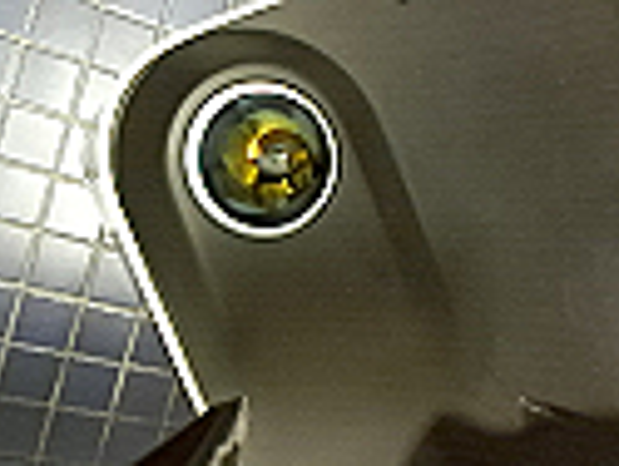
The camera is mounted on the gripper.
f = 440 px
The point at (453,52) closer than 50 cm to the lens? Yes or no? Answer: Yes
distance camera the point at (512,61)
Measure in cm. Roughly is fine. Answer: The point at (512,61) sits about 19 cm away.
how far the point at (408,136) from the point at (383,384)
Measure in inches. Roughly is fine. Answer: Somewhere around 4 in.
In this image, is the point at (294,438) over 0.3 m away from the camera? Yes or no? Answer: No
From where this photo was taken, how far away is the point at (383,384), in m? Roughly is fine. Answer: The point at (383,384) sits about 0.18 m away.
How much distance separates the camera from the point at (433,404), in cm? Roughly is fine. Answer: Depth: 18 cm.
